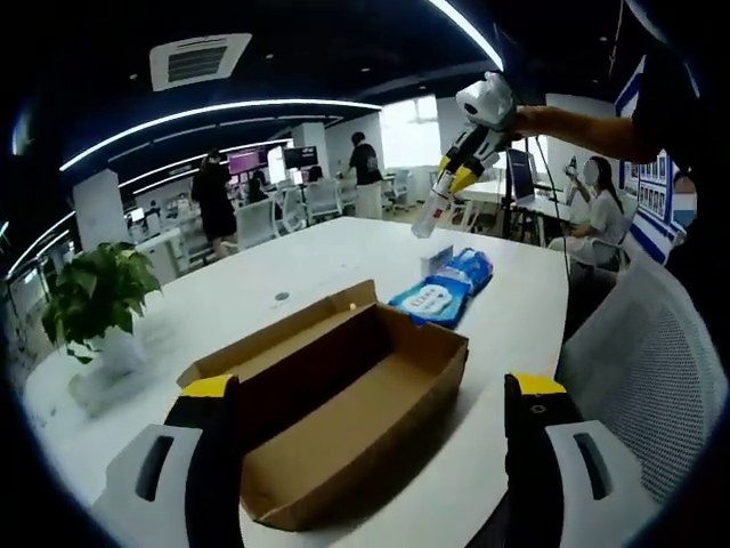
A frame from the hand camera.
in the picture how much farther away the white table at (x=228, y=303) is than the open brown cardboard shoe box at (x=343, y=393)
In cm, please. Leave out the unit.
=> 27.0
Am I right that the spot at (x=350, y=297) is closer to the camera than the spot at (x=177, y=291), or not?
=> yes
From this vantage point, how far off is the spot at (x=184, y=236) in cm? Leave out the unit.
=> 230.0
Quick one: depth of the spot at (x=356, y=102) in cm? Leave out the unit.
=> 472.4
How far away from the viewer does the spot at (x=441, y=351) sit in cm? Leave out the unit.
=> 29.4
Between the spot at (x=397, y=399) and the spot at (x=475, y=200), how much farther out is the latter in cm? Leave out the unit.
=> 196.5
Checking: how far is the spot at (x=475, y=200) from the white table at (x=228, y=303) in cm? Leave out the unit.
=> 236.0
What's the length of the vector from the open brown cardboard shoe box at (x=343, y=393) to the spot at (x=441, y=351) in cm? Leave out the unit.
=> 14.8
